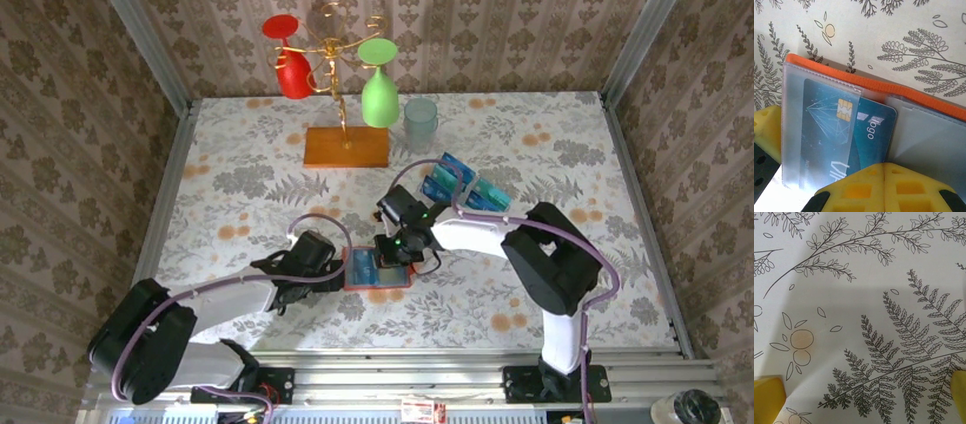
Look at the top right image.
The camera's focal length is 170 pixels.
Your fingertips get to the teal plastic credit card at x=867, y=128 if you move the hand 0.8 cm to the left, 2.5 cm up and 0.4 cm forward.
